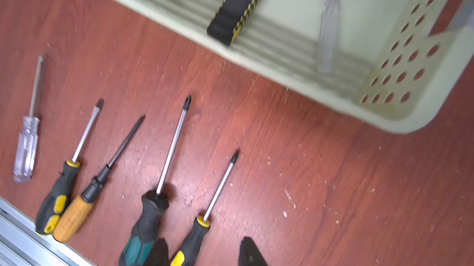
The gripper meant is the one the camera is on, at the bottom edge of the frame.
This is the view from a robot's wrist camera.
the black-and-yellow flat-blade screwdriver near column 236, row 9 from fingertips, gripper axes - 23 millimetres right, 79 millimetres up and 158 millimetres forward
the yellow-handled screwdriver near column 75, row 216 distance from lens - 251 millimetres
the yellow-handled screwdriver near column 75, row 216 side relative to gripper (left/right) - left
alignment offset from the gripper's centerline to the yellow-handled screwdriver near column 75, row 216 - 145 millimetres left and 110 millimetres down
